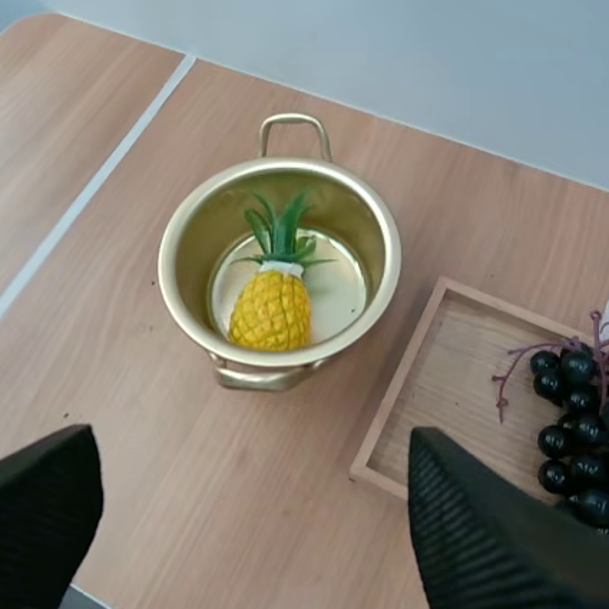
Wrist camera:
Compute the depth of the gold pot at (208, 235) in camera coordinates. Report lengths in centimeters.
about 42.8 cm
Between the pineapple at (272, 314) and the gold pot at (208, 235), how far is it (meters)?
about 0.097 m
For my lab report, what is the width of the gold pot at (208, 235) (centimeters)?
about 16.3 cm
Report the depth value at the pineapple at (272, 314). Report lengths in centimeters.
about 37.2 cm
